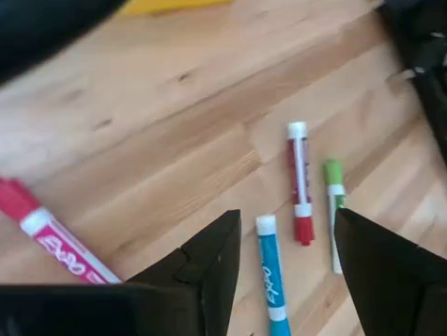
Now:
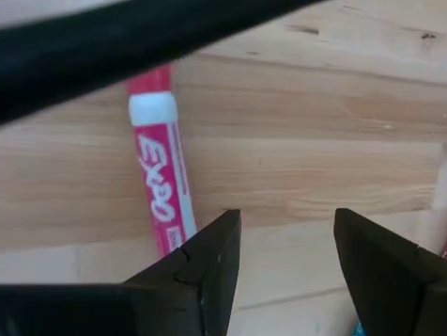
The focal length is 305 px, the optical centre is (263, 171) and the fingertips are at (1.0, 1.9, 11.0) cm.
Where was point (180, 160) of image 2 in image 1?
[70, 236]
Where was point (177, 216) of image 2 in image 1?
[87, 266]
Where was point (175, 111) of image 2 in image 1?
[49, 214]
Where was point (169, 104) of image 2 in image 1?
[43, 213]
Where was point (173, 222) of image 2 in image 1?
[87, 271]
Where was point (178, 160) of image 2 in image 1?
[68, 237]
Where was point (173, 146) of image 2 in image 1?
[60, 232]
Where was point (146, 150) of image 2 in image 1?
[47, 244]
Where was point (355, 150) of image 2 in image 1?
[183, 164]
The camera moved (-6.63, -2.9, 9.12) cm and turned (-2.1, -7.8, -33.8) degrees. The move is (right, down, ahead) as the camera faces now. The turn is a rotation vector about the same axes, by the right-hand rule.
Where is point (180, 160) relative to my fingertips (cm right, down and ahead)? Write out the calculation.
In image 1: (70, 236)
Lens distortion: small
With the camera's turn undone = (70, 236) rotated by (2.1, 7.8, 33.8) degrees = (122, 123)
Parallax in x = 122 - 180 = -58 px
Pixels from centre = 122 - 263 = -141 px
Depth = (focal length * move right - pixels from centre * move ahead) / parallax = (305 * (-6.63) - (-141) * 9.12) / (-58) = (-2022.15 - (-1285.92)) / (-58) = -736.23 / (-58) = 12.7 cm
Right of the camera = (x - centre x) * depth / focal length = (180 - 263) * 12.7 / 305 = -3.5 cm
Down from the camera = (y - centre y) * depth / focal length = (160 - 171) * 12.7 / 305 = -0.5 cm
From the fingertips = (right, down, depth) - fingertips = (-3.5, -0.5, 12.7) - (1.0, 1.9, 11.0) = (-4.5, -2.4, 1.7) cm
Between the fingers? no
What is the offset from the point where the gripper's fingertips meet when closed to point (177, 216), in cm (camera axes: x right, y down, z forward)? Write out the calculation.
In image 1: (87, 266)
Lens distortion: small
With the camera's turn undone = (87, 266) rotated by (2.1, 7.8, 33.8) degrees = (120, 155)
Parallax in y = 155 - 216 = -61 px
Pixels from centre = 155 - 171 = -16 px
Depth = (focal length * move down - pixels from centre * move ahead) / parallax = (305 * (-2.9) - (-16) * 9.12) / (-61) = (-884.5 - (-145.92)) / (-61) = -738.58 / (-61) = 12.1 cm
Right of the camera = (x - centre x) * depth / focal length = (177 - 263) * 12.1 / 305 = -3.4 cm
Down from the camera = (y - centre y) * depth / focal length = (216 - 171) * 12.1 / 305 = 1.8 cm
From the fingertips = (right, down, depth) - fingertips = (-3.4, 1.8, 12.1) - (1.0, 1.9, 11.0) = (-4.4, -0.1, 1.1) cm
Between the fingers? maybe
